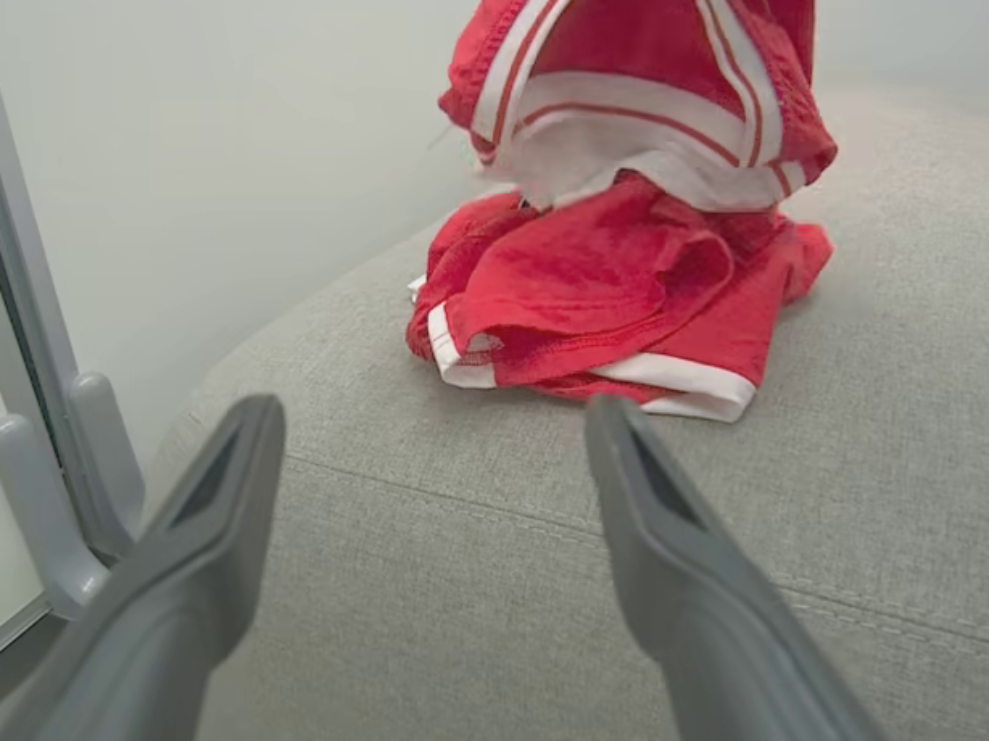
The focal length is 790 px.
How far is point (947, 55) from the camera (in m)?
1.04
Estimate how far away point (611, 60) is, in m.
0.34
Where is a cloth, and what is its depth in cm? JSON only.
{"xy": [620, 292], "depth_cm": 35.0}
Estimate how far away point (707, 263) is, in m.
0.34
